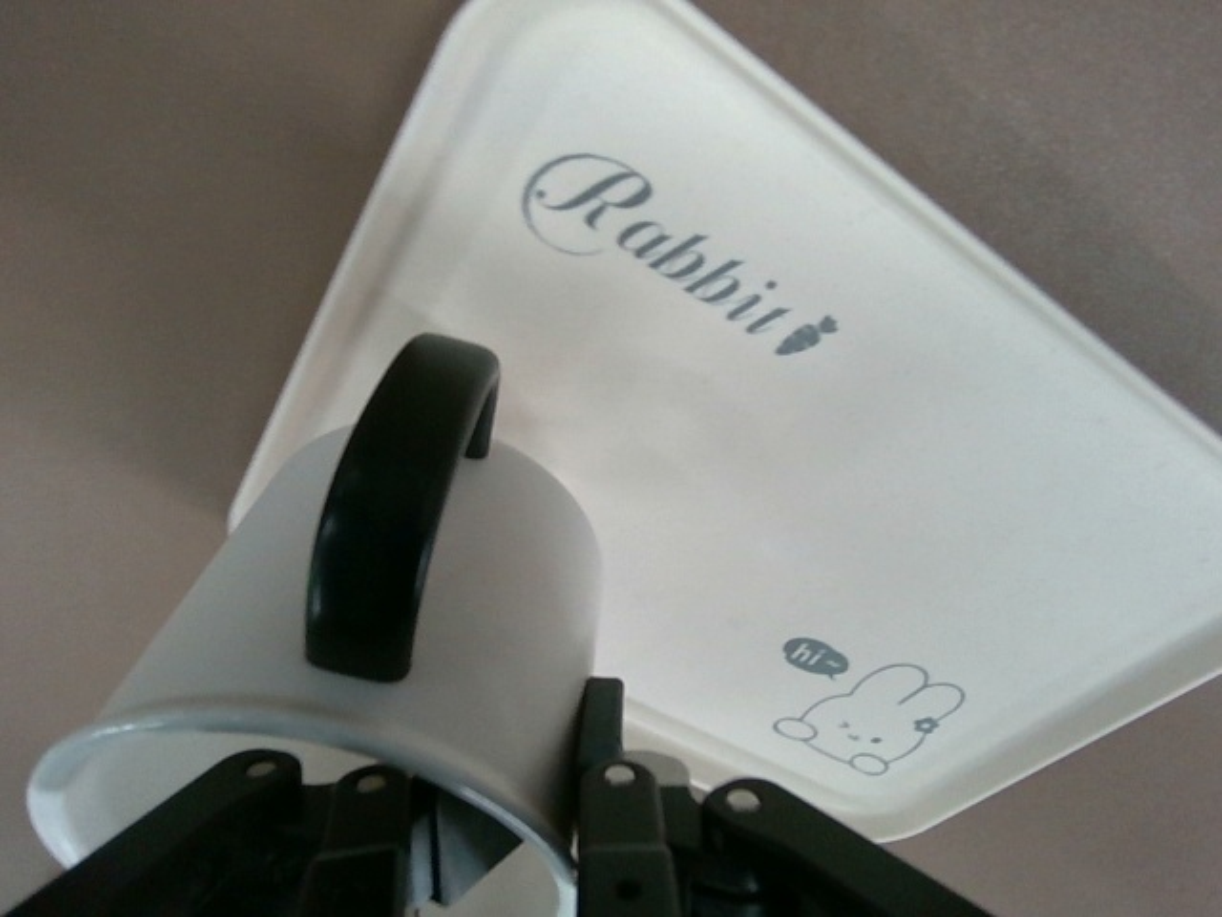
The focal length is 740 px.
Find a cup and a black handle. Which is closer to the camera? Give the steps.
Cup: pixel (499, 574), depth ≈ 13.7 cm
Black handle: pixel (394, 509), depth ≈ 10.5 cm
Compare the depths: 10.5 < 13.7
Answer: black handle
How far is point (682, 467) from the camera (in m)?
0.225
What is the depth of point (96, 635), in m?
0.287
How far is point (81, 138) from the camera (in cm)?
18.0
